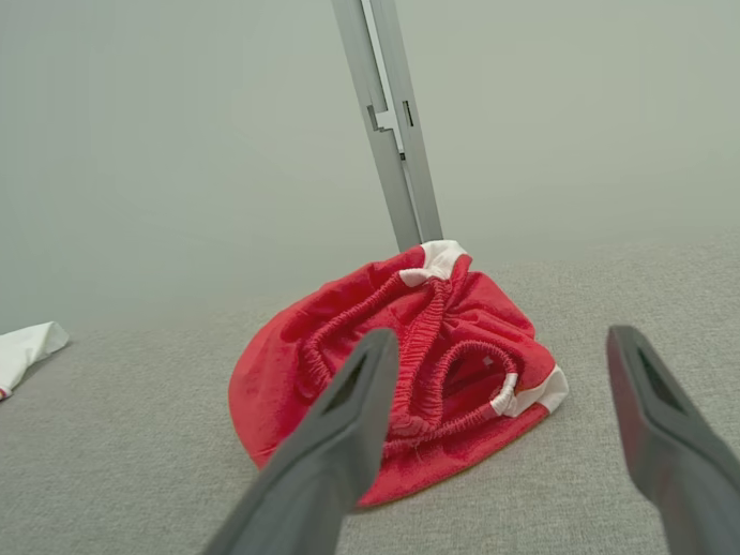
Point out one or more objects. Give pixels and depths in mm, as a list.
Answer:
- shorts [461,368]: 281 mm

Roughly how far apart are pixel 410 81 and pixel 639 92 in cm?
31.8

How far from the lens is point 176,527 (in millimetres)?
298

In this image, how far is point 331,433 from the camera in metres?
0.084

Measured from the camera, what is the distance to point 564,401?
11.52 inches

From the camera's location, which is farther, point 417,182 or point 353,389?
point 417,182

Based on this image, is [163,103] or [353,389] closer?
[353,389]

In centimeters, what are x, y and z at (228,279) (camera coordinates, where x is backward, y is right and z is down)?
(-97.7, -23.4, 0.5)

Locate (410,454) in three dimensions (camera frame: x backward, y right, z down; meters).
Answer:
(-0.272, 0.021, 0.092)

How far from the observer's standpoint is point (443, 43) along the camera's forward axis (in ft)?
2.381

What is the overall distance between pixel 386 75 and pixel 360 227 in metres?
0.235

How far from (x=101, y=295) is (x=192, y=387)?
71.6 centimetres

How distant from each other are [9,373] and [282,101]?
490 mm

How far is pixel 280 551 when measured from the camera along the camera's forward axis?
0.219 ft

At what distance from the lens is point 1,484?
38.2 cm

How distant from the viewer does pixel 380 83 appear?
778 mm

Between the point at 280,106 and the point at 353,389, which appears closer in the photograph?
the point at 353,389

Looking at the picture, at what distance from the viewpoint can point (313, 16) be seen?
0.764m
